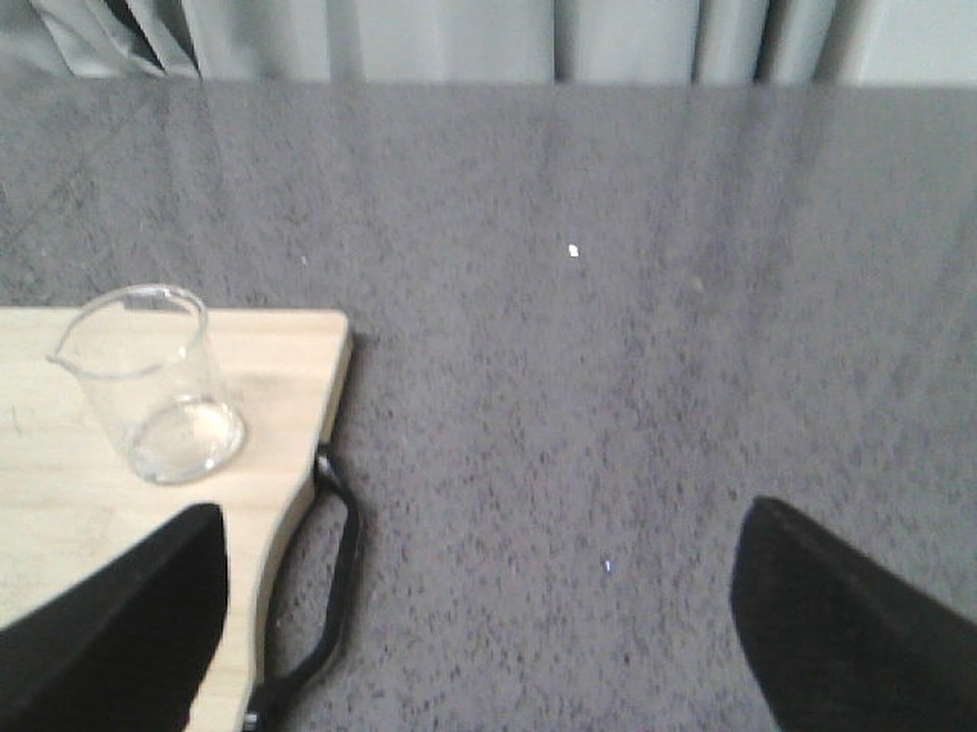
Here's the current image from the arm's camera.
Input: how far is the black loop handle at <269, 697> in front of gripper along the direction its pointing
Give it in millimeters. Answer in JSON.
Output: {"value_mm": 77}
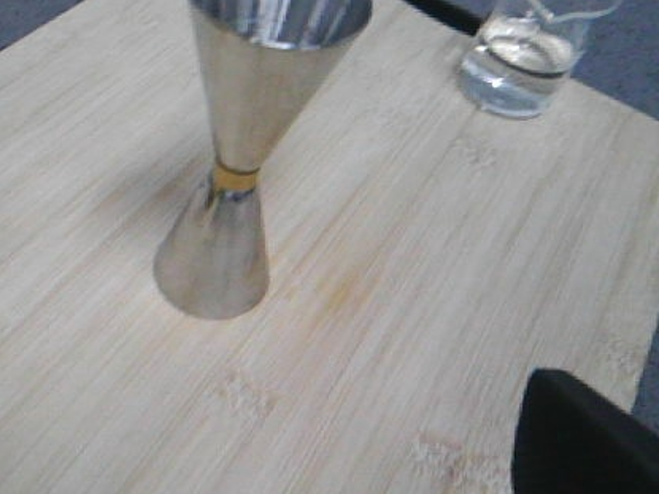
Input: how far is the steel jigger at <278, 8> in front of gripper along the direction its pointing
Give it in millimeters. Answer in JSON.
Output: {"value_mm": 117}
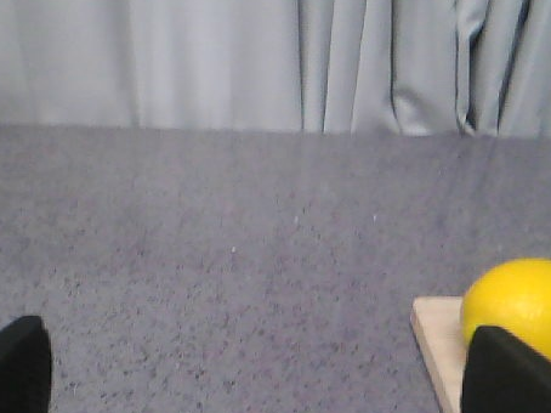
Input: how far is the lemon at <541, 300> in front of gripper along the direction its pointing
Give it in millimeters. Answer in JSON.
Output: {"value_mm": 189}
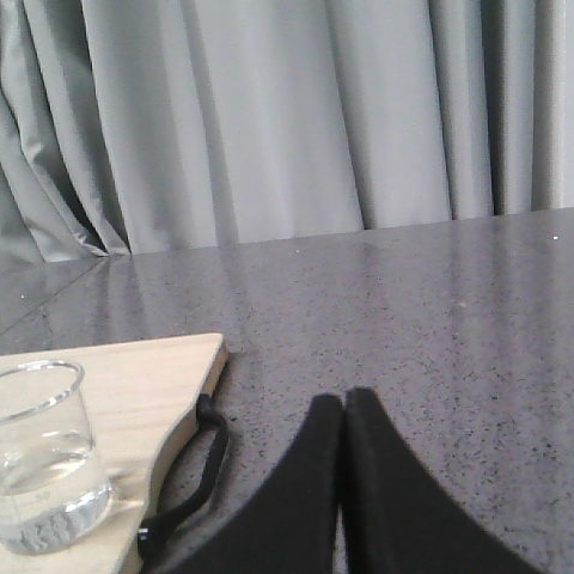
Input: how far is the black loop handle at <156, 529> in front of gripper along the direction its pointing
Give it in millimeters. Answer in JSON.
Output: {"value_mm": 90}
